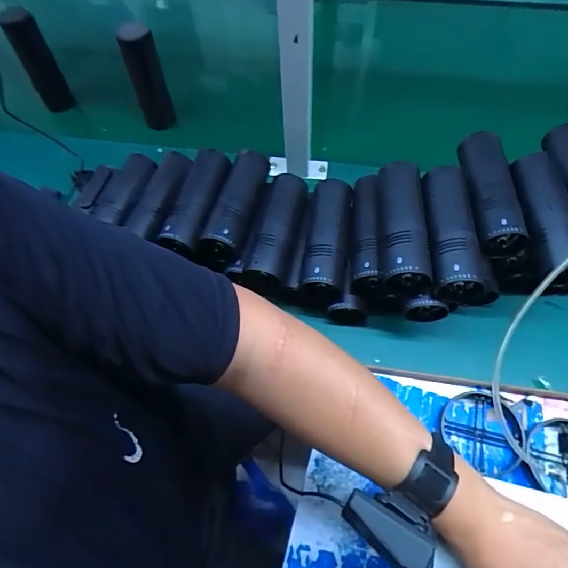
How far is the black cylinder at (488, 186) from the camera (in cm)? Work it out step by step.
Endpoints: (476, 132), (509, 254)
Physical size: about 15.8 cm
Apparent size = sqrt((509 - 476)^2 + (254 - 132)^2) = 126 px
Focal length: about 430 px
Depth = focal length * physical size / apparent size = 430 * 15.8 / 126 = 53.9 cm
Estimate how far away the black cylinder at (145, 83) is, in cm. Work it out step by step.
Endpoints: (130, 23), (162, 130)
Physical size: about 18.7 cm
Apparent size = sqrt((162 - 130)^2 + (130 - 23)^2) = 112 px
Depth = focal length * physical size / apparent size = 430 * 18.7 / 112 = 71.8 cm
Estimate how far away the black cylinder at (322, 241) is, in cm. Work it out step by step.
Endpoints: (337, 179), (318, 301)
Physical size: about 16.4 cm
Apparent size = sqrt((337 - 318)^2 + (301 - 179)^2) = 123 px
Depth = focal length * physical size / apparent size = 430 * 16.4 / 123 = 57.3 cm
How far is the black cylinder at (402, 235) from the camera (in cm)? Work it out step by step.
Endpoints: (398, 161), (408, 294)
Physical size: about 15.9 cm
Apparent size = sqrt((408 - 398)^2 + (294 - 161)^2) = 133 px
Depth = focal length * physical size / apparent size = 430 * 15.9 / 133 = 51.4 cm
